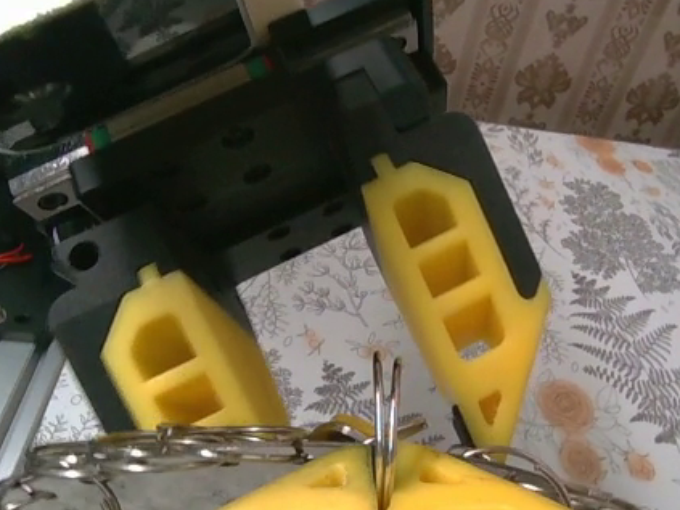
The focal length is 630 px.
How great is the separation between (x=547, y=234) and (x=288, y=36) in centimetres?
45.8

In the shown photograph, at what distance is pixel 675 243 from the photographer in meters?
0.560

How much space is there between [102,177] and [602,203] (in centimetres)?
55.7

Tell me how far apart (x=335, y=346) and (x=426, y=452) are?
0.342 meters

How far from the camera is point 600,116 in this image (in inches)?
29.75

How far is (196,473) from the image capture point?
110 mm

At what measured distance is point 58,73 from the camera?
0.077 meters

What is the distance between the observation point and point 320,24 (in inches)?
5.18

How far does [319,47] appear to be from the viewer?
0.134 m

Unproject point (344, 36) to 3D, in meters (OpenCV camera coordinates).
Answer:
(0.001, -0.047, 0.134)

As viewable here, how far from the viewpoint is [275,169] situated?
143 millimetres

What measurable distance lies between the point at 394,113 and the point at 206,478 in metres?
0.076

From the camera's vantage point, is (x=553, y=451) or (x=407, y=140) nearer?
(x=407, y=140)

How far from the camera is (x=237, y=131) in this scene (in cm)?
12.6

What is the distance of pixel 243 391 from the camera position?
11.9 cm

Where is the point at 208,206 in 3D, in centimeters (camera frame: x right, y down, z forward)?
(-3.0, -1.1, 14.3)

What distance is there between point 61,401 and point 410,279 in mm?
317

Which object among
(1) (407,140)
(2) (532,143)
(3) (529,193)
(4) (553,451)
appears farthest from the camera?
(2) (532,143)

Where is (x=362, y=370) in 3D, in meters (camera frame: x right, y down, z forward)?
(0.015, 0.076, 0.415)

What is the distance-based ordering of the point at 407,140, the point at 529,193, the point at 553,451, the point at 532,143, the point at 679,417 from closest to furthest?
1. the point at 407,140
2. the point at 553,451
3. the point at 679,417
4. the point at 529,193
5. the point at 532,143

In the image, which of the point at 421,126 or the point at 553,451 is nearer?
the point at 421,126

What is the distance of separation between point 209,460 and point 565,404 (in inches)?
14.04

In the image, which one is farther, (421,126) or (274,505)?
(421,126)
